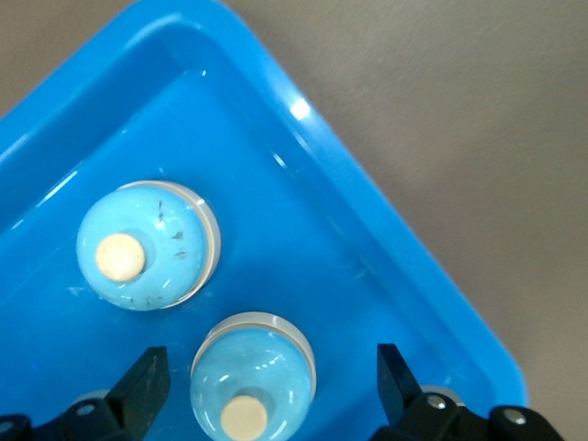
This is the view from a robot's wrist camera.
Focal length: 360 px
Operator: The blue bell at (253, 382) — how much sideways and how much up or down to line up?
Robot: Left 0.8 cm, then down 1.1 cm.
